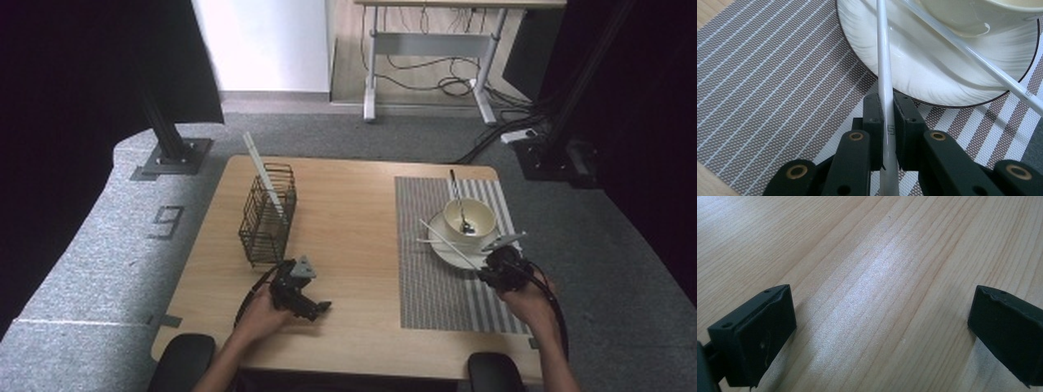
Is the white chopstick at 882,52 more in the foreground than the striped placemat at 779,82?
Yes.
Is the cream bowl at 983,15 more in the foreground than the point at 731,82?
Yes.
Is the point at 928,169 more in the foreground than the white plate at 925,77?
Yes.
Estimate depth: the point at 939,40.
The depth of the point at 939,40 is 0.172 meters.
